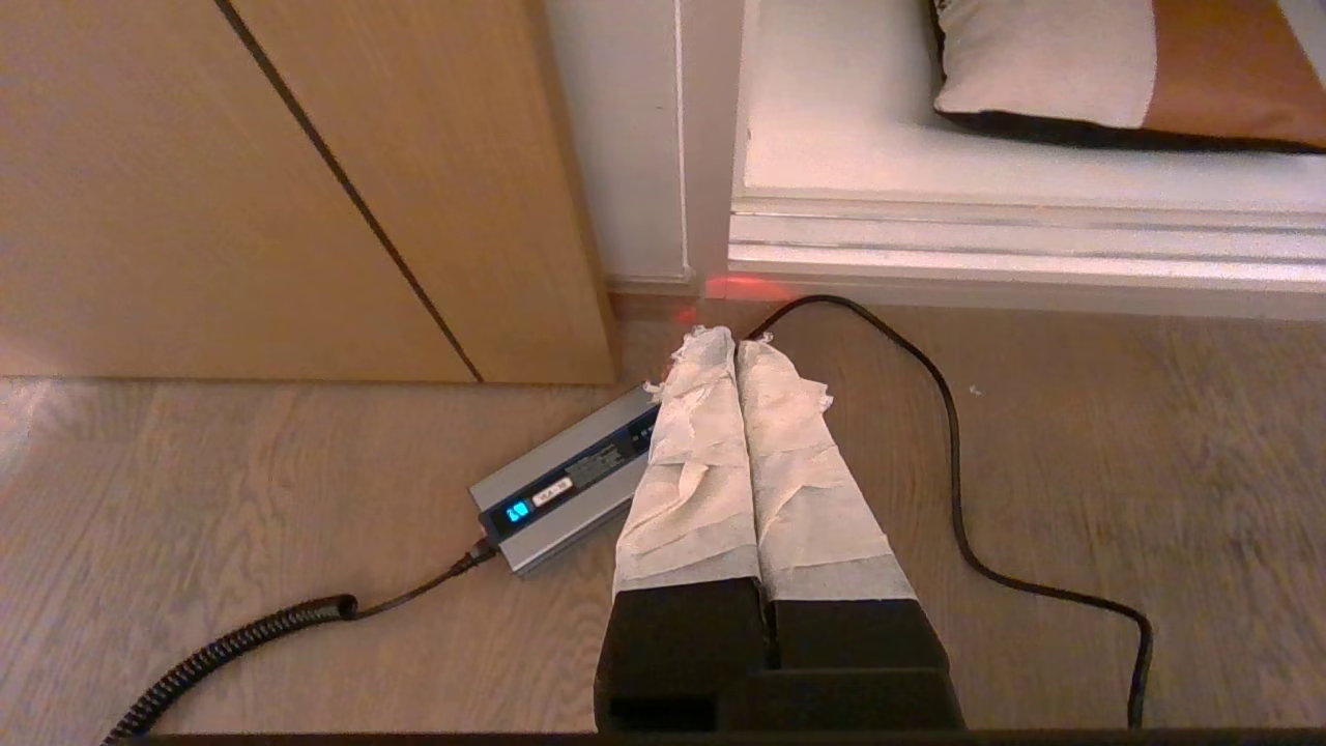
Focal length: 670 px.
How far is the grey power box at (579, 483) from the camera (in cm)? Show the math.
Real span: about 10.4 cm
Endpoints: (552, 438), (603, 522)
Apparent span = sqrt((603 - 552)^2 + (522 - 438)^2) = 98 px
Depth = focal length * real span / apparent span = 670 * 10.4 / 98 = 71.1 cm
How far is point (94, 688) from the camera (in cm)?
68.8
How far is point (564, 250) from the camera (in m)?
0.553
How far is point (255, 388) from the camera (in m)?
0.818
